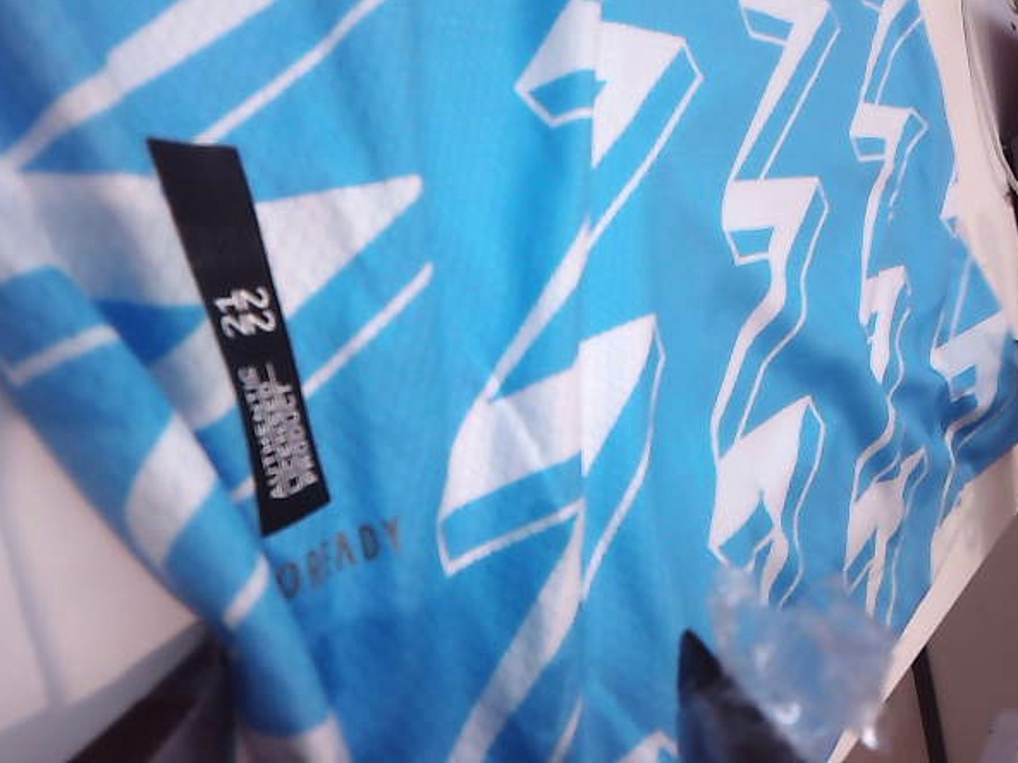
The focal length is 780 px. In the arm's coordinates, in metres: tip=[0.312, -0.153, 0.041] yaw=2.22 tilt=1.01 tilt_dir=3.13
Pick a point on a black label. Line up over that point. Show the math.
Black label: pixel (241, 334)
Going straight down, the gripper lands at: (370, 649)
Error right in the image ≈ -0.025 m
Error up in the image ≈ 0.039 m
Image right, in the arm's axes = (cos(yaw), sin(yaw)) = (cos(2.22), sin(2.22)) = (-0.605, 0.797)
Image up, in the arm's axes = (-sin(yaw), cos(yaw)) = (-0.797, -0.605)
Move = error right · image right + error up · image up = -0.025 · (-0.605, 0.797) + 0.039 · (-0.797, -0.605) = (-0.016, -0.044) m
Target = tip + move = (0.312, -0.153) + (-0.016, -0.044) = (0.296, -0.197) m
Length of the move = √((-0.016)² + (-0.044)²) = 0.047 m
Lined up to begin with (within 0.02 m)? 0.047 ≥ 0.02, so no
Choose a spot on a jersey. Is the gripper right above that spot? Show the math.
Jersey: pixel (525, 282)
Going straight down, the gripper lands at: (370, 649)
Error right in the image ≈ 0.021 m
Error up in the image ≈ 0.056 m
Image right, in the arm's axes = (cos(yaw), sin(yaw)) = (cos(2.22), sin(2.22)) = (-0.605, 0.797)
Image up, in the arm's axes = (-sin(yaw), cos(yaw)) = (-0.797, -0.605)
Move = error right · image right + error up · image up = 0.021 · (-0.605, 0.797) + 0.056 · (-0.797, -0.605) = (-0.057, -0.017) m
Target = tip + move = (0.312, -0.153) + (-0.057, -0.017) = (0.255, -0.170) m
Length of the move = √((-0.057)² + (-0.017)²) = 0.059 m
Lined up (within 0.02 m)? 0.059 ≥ 0.02, so no
